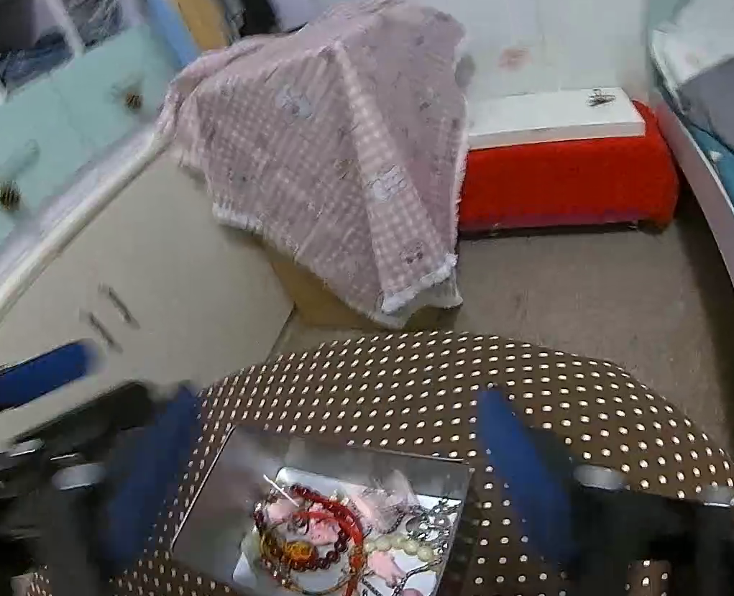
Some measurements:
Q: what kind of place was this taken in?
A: it looks like a lived-in room at home, with cabinets, a draped cloth and what seems to be a bed at the side.
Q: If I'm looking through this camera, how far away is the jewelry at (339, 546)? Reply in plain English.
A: Depth: 23.8 cm.
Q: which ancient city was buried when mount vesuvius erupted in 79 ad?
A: pompeii was buried under ash and pumice, along with nearby towns like herculaneum.
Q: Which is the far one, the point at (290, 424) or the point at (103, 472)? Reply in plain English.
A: That would be the point at (290, 424).
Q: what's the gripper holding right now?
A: nothing, it's open and empty
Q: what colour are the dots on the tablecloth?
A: white or cream
